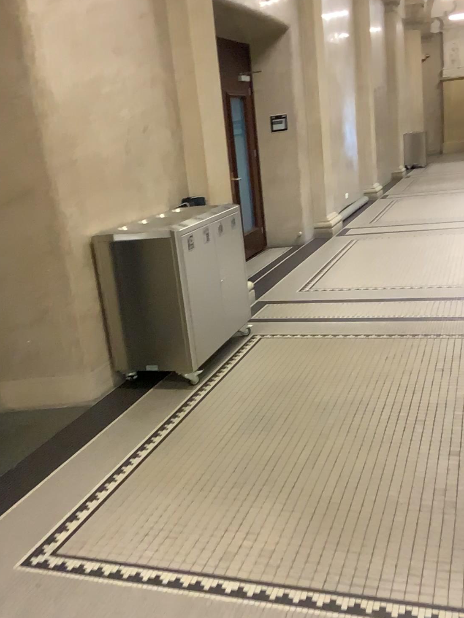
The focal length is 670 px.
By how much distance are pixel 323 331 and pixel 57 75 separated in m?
2.48

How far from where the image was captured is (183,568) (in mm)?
2434

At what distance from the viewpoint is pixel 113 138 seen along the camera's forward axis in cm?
447

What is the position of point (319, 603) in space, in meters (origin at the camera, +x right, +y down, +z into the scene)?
(0.28, 0.96, 2.17)

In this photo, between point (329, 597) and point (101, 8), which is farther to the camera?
point (101, 8)

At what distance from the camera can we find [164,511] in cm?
283

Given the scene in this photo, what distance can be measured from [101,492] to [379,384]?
68.4 inches

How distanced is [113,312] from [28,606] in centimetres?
213

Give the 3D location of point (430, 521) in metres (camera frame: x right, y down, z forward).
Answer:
(0.76, 0.81, 2.56)

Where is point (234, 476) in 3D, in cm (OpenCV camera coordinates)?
(1, 77, 306)

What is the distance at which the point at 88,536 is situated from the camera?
270cm

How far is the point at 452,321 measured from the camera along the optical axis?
471cm

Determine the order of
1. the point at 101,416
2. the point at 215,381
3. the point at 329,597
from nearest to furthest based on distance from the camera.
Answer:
the point at 329,597
the point at 101,416
the point at 215,381

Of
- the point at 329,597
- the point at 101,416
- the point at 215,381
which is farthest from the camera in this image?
the point at 215,381

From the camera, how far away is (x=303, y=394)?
391cm

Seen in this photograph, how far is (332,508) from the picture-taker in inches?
107

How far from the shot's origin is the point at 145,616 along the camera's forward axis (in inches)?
86.5

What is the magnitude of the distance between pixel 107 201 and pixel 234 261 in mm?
988

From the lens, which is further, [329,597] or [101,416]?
[101,416]

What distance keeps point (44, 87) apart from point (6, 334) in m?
1.46

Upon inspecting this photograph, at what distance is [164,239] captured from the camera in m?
4.01

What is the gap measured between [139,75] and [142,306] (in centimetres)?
180
